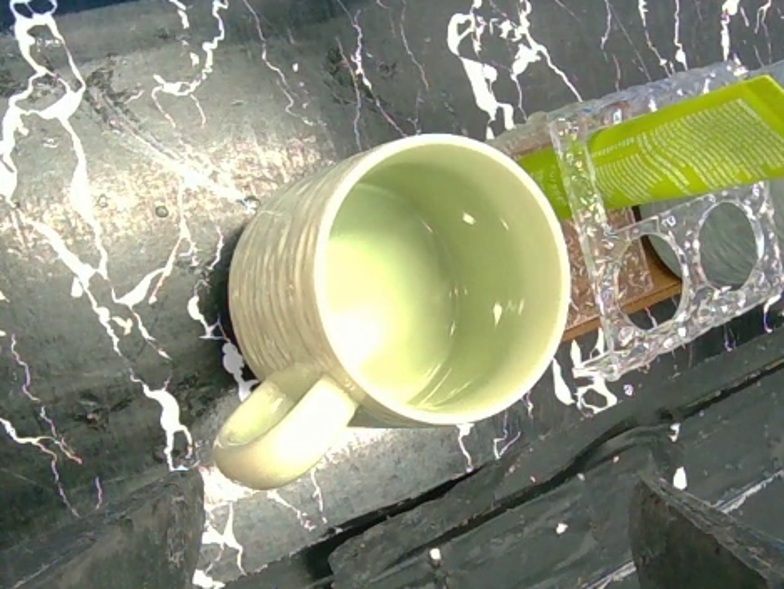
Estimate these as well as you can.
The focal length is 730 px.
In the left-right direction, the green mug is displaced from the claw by 0.008 m left.
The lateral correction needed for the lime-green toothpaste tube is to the right.
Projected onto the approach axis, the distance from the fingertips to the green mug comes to 0.145 m.
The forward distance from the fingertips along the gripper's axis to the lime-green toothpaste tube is 0.117 m.
